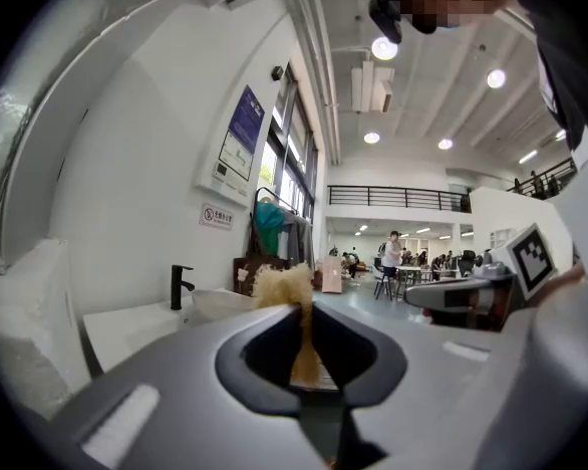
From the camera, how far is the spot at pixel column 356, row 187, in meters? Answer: about 5.033 meters
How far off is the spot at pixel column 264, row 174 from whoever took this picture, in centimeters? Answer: about 194.6 centimeters
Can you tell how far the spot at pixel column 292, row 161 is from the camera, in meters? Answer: about 2.474 meters
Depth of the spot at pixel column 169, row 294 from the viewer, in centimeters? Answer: about 55.2 centimeters
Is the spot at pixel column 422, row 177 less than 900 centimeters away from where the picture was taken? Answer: yep
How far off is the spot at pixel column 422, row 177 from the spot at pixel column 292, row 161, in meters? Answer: about 5.172 meters
